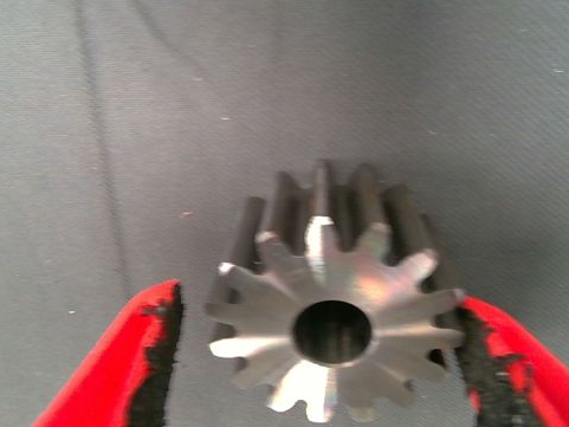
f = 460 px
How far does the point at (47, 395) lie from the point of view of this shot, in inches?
5.8 in from the camera.
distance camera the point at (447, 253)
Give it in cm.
11.3 cm from the camera.
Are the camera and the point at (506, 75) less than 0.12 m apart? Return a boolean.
True
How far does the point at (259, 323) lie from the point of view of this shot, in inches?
The camera is 3.4 in from the point at (259, 323).
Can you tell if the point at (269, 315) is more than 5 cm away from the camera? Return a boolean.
True
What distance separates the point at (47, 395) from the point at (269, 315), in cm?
~10.6 cm
